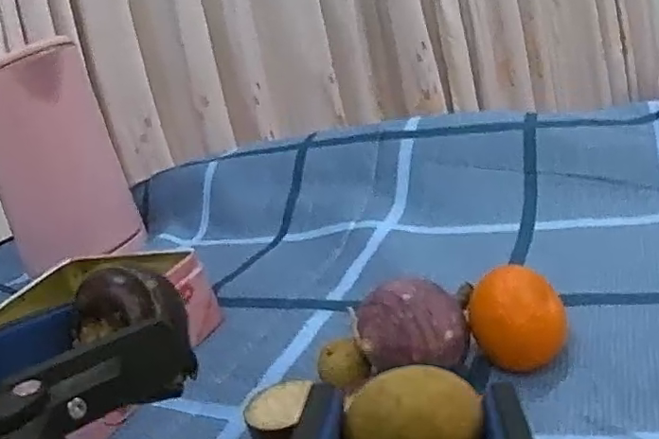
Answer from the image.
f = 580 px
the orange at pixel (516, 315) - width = 0.040 m.
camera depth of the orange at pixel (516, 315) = 0.240 m.
